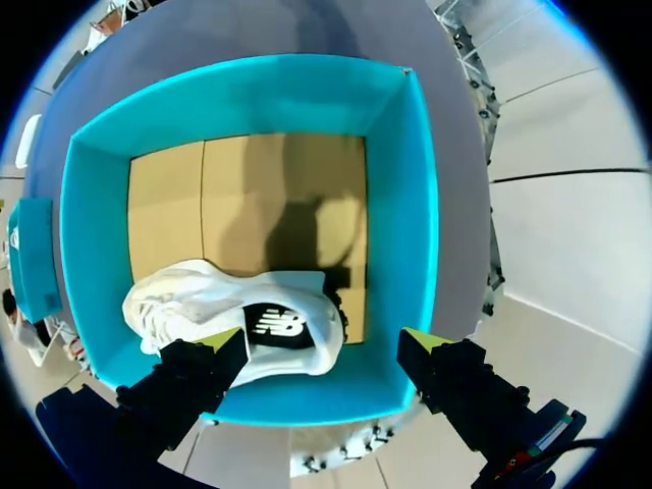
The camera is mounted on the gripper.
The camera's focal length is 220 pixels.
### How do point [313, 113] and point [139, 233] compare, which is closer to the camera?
point [313, 113]

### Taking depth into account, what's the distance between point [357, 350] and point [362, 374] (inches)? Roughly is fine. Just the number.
2

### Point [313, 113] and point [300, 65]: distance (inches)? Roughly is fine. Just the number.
3

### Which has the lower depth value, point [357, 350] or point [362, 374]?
point [362, 374]

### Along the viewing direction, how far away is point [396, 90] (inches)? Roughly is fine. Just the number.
6

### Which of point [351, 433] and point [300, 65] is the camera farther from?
point [351, 433]

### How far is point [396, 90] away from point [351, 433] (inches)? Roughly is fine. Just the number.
78

